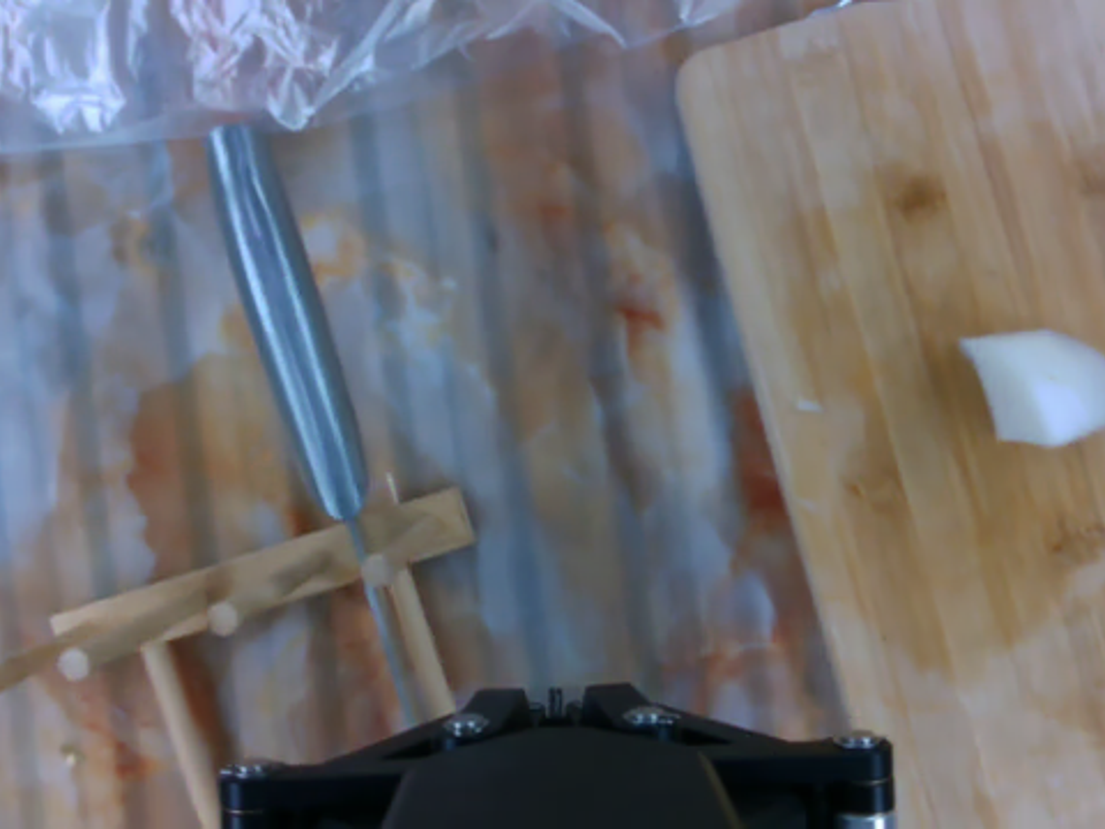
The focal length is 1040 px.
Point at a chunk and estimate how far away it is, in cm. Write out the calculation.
Position in the image: (1048, 385)
Edges: (988, 402), (1103, 355)
Size in the image = √((1103 − 988)² + (402 − 355)²) = 124 px
Real size ≈ 3.9 cm
Distance = focal length × real size ÷ size in the image = 1040 × 3.9 ÷ 124 = 32.7 cm
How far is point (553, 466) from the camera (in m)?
0.380
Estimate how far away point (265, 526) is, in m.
0.385
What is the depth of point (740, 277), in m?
0.361
